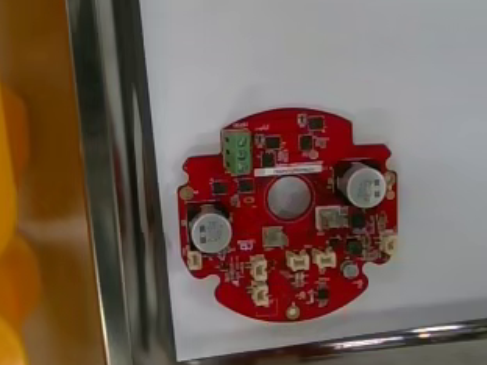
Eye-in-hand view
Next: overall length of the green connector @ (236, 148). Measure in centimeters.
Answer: 1.9 centimetres
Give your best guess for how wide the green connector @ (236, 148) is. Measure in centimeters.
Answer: 1.2 centimetres
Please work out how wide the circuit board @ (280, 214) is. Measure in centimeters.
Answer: 9.1 centimetres
